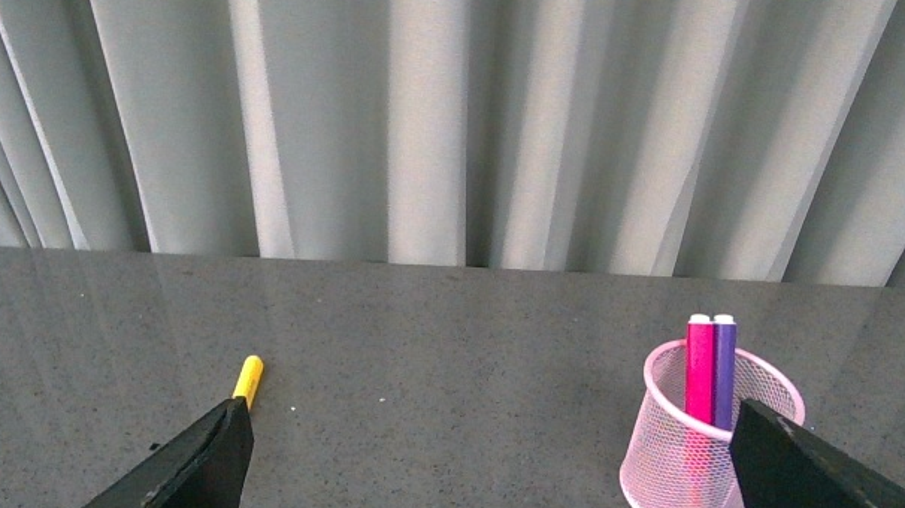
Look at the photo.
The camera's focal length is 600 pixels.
Ignoring sideways offset, the purple pen at (725, 329) is ahead of the fingertips along the gripper's pointing direction by 22.2 cm.
To line the gripper up with the purple pen at (725, 329), it needs to move 16.8 cm right.
